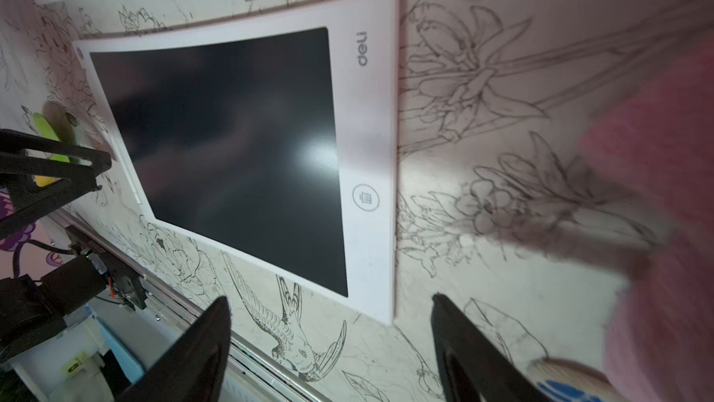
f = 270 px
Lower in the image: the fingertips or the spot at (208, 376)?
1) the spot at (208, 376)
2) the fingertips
1) the spot at (208, 376)

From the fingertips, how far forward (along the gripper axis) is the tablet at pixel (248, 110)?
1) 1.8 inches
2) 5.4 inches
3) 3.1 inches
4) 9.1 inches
3) 3.1 inches

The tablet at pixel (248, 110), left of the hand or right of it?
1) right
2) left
2) left

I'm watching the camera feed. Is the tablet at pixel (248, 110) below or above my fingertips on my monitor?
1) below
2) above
2) above

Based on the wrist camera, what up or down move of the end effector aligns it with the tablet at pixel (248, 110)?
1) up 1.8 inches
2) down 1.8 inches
1) up 1.8 inches

